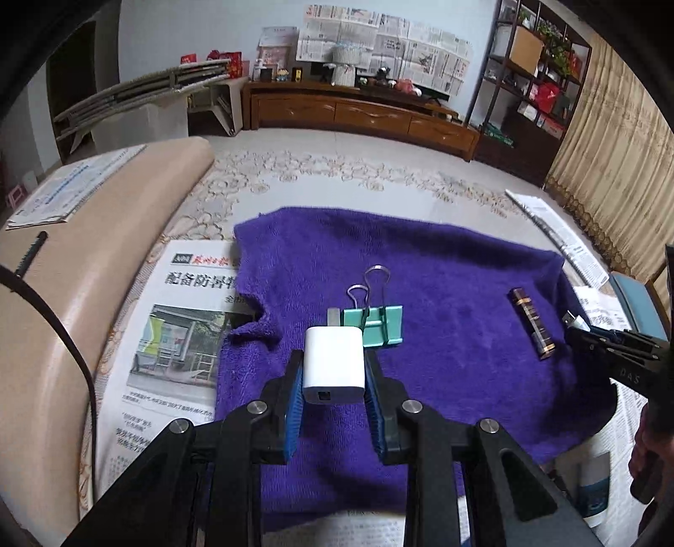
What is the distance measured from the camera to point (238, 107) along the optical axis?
1.404 meters

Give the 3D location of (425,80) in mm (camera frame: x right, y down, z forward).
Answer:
(694, -1591, 1353)

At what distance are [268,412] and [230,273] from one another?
0.156 meters

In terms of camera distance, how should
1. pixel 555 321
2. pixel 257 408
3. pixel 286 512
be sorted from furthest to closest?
pixel 555 321, pixel 286 512, pixel 257 408

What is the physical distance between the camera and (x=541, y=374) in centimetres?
16.9

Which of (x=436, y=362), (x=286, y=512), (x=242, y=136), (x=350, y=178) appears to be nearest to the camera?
(x=286, y=512)

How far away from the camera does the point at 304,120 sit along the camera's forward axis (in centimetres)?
156.0

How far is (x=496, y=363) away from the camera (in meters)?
0.173

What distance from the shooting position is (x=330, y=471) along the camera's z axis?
0.118m

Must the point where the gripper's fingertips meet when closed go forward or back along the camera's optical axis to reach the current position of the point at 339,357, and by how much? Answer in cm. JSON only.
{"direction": "back", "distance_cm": 2.7}

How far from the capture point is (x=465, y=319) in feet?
0.644

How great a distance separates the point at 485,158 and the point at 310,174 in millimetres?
2246

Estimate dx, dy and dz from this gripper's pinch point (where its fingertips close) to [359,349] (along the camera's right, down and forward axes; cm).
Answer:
(1.1, -1.1, -2.5)

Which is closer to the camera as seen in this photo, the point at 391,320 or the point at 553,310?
the point at 391,320

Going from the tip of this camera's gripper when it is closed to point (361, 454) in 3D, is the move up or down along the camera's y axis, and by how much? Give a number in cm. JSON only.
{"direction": "down", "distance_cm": 5.8}

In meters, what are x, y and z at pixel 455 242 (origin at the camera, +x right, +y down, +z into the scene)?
(0.118, -0.049, 0.227)

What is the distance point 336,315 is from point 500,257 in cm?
21.0

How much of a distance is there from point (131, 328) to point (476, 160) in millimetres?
2488

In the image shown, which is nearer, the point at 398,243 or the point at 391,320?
the point at 391,320

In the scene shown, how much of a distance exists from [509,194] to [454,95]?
1.825m

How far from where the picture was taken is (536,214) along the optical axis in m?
0.378

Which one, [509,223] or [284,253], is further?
[509,223]

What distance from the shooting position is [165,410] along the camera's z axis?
0.129 meters

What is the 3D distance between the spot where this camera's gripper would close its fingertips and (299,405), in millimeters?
41

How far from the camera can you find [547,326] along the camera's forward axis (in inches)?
8.04

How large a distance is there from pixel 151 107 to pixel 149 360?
119.4 centimetres

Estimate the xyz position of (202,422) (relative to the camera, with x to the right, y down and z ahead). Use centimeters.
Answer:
(-7.9, 7.9, 13.0)
